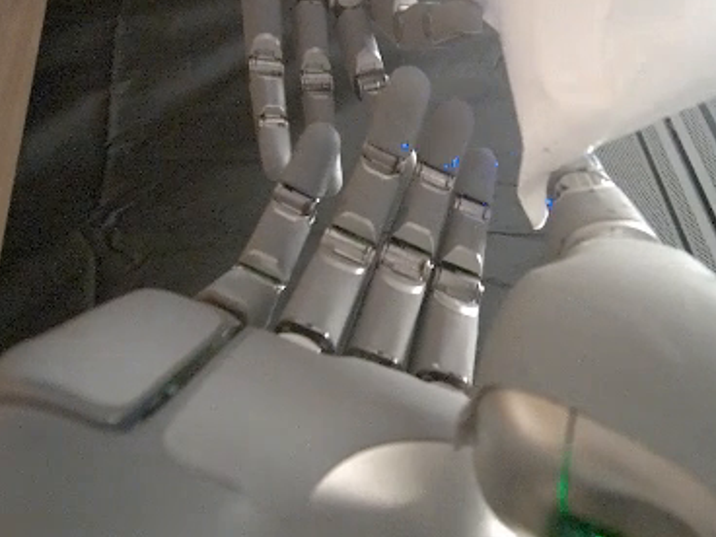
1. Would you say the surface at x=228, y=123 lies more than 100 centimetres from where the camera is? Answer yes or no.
No
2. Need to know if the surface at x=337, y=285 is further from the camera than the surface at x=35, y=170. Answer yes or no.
No
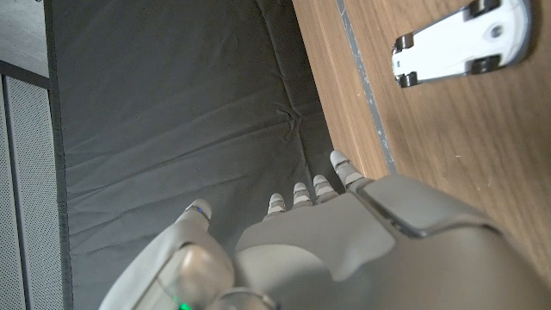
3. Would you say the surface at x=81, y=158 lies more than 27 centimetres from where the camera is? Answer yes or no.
Yes
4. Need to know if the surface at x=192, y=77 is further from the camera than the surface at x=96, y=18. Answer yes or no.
No
